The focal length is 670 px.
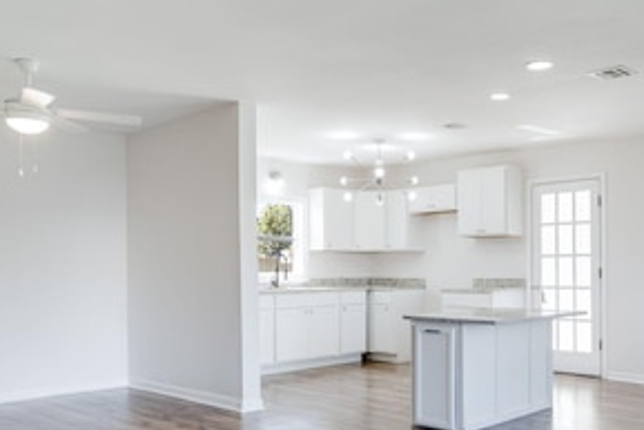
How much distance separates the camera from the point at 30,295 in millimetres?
6408

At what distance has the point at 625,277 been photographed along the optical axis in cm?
646

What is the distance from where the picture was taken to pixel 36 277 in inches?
254

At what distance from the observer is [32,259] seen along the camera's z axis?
6446mm

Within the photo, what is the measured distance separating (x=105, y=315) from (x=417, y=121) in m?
3.56

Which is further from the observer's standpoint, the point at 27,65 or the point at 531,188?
the point at 531,188

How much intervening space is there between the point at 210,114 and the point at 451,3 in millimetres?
3028

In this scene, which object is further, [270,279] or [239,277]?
[270,279]

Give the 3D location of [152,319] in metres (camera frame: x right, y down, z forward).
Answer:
(-1.57, 1.02, 6.59)

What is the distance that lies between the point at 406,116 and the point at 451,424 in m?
2.77

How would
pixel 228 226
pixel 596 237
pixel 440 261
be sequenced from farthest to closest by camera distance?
pixel 440 261, pixel 596 237, pixel 228 226

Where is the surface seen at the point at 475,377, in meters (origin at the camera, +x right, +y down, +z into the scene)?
(1.11, 1.17, 4.60)

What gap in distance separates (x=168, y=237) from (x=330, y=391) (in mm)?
2090

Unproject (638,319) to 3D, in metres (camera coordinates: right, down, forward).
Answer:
(3.20, 1.05, 6.30)

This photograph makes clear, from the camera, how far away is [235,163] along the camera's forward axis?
18.4ft

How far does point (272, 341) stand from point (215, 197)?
7.45 feet

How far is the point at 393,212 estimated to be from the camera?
28.1 feet

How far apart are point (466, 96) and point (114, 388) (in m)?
4.35

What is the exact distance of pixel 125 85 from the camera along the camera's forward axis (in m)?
5.21

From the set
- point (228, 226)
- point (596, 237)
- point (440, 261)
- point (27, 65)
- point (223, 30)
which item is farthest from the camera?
point (440, 261)

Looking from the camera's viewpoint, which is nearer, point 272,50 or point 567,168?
point 272,50

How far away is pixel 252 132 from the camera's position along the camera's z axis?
5685 mm

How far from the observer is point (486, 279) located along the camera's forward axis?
777cm
